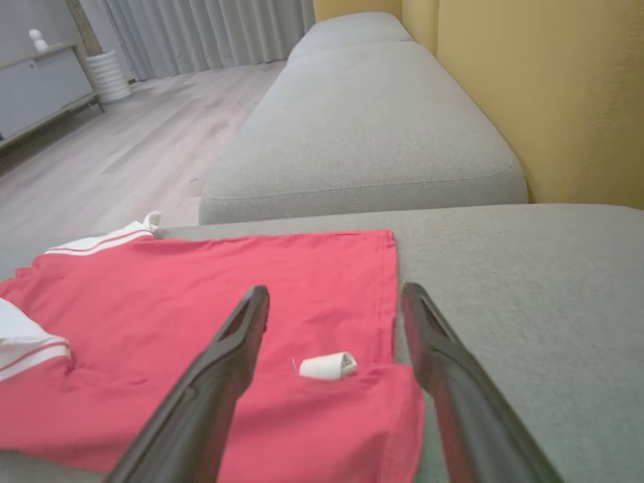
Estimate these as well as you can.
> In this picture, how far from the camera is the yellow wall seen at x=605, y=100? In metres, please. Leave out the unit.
0.398
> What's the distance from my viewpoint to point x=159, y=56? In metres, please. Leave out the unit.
3.422
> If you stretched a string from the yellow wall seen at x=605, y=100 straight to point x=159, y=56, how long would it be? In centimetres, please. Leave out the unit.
397.1
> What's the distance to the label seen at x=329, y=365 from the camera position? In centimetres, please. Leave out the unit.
19.5
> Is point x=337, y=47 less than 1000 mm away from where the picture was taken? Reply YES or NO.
NO.
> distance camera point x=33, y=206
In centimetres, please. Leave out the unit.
149.1
